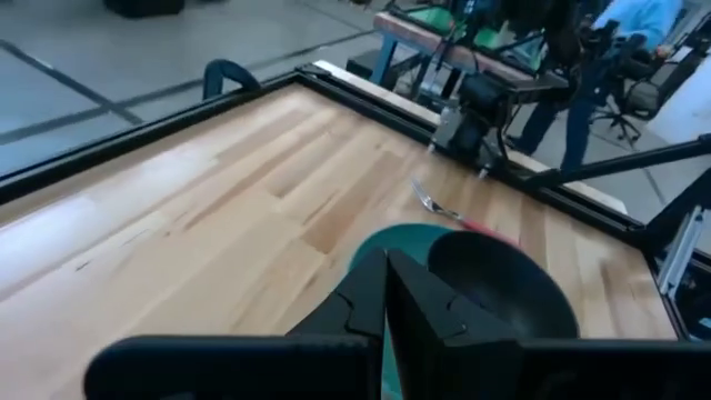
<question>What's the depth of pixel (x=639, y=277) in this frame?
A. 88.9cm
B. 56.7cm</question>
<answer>B</answer>
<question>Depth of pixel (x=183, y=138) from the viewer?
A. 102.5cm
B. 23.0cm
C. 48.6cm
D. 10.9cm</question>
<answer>C</answer>
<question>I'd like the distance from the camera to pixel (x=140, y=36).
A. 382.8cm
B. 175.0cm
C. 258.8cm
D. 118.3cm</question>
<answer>C</answer>
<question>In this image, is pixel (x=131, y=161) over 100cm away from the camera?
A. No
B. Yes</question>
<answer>A</answer>
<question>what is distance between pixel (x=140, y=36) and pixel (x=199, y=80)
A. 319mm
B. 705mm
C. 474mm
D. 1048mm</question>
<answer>B</answer>
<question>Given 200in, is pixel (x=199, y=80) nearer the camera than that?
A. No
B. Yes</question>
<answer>B</answer>
